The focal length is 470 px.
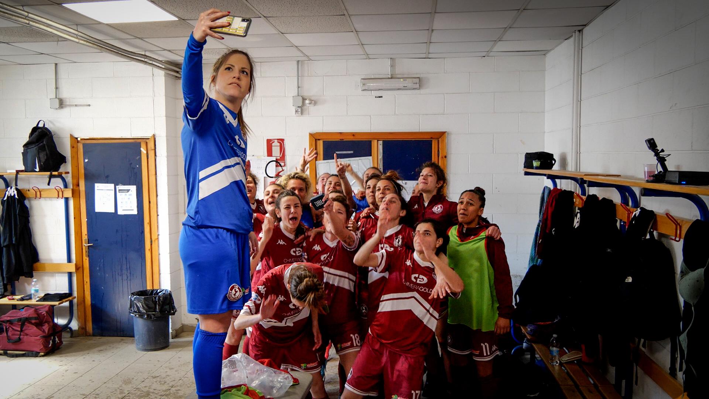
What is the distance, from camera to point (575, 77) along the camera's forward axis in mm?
3867

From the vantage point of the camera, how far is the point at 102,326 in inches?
201

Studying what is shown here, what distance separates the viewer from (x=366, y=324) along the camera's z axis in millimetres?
2977

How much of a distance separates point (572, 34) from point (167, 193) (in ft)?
13.6

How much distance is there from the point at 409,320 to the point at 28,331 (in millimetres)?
3947

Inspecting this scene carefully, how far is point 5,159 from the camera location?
200 inches

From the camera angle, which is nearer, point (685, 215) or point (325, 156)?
point (685, 215)

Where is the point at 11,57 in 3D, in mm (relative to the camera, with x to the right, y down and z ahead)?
(-3352, -1392, 4633)

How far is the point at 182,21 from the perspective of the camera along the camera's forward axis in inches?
142

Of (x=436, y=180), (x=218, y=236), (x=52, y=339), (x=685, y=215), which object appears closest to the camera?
(x=218, y=236)

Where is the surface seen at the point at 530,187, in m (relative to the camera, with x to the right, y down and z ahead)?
(1.79, -0.13, 4.81)

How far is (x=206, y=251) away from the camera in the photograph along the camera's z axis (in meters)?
1.72

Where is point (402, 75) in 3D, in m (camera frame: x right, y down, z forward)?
(0.50, -1.28, 4.89)

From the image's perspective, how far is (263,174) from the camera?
507 centimetres

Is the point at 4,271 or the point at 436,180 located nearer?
the point at 436,180

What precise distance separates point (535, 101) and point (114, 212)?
453 cm

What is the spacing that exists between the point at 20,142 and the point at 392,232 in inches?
175

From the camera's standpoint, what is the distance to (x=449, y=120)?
4879 millimetres

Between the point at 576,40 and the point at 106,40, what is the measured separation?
4017 millimetres

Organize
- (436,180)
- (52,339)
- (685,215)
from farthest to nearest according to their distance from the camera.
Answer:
1. (52,339)
2. (436,180)
3. (685,215)

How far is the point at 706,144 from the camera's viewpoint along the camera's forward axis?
2.20m

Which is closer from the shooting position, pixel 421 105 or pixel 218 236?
pixel 218 236

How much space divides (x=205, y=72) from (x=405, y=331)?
370cm
